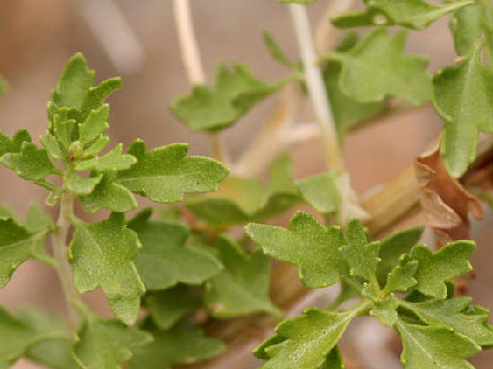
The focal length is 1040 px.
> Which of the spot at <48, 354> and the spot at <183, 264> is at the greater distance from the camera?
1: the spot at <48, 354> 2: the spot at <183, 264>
1
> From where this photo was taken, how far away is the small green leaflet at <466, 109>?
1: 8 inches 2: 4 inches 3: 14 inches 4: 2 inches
2
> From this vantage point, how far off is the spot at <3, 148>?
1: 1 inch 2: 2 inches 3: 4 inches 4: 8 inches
3
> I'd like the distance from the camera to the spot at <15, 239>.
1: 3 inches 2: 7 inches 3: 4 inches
3
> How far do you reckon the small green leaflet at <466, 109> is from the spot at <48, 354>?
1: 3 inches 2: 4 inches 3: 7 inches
1
